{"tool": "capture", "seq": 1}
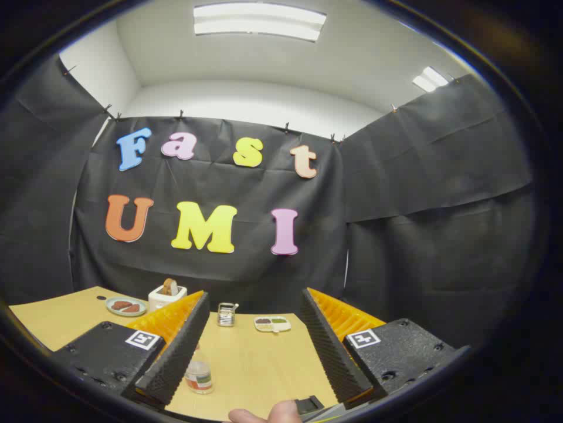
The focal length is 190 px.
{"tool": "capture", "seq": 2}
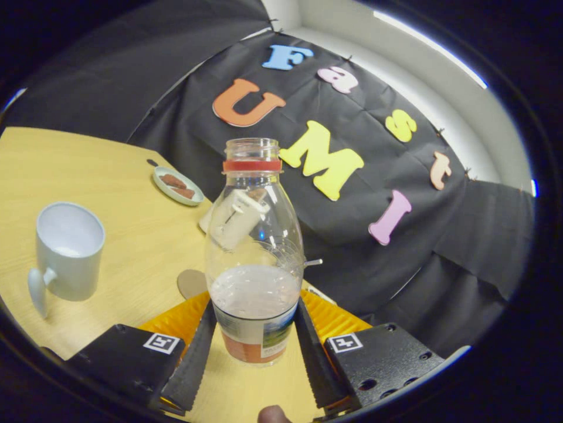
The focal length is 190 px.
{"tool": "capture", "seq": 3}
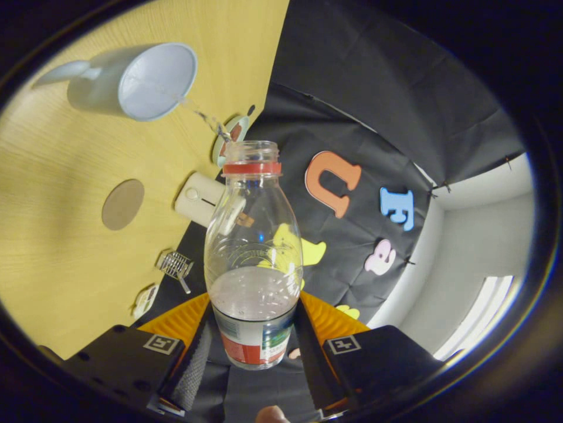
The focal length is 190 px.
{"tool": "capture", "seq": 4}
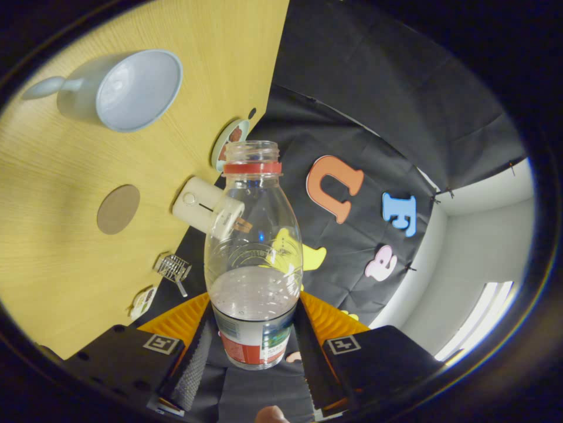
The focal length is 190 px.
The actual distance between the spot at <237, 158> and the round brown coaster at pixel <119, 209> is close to 28.1 cm.
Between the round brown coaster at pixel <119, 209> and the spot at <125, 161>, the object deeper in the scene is the round brown coaster at pixel <119, 209>.
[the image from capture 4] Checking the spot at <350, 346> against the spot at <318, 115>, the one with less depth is the spot at <350, 346>.
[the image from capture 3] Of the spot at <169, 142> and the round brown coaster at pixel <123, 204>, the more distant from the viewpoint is the spot at <169, 142>.
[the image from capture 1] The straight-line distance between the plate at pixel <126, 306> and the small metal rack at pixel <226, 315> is 47.0 cm.
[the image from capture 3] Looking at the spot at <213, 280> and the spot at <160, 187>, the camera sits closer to the spot at <213, 280>.
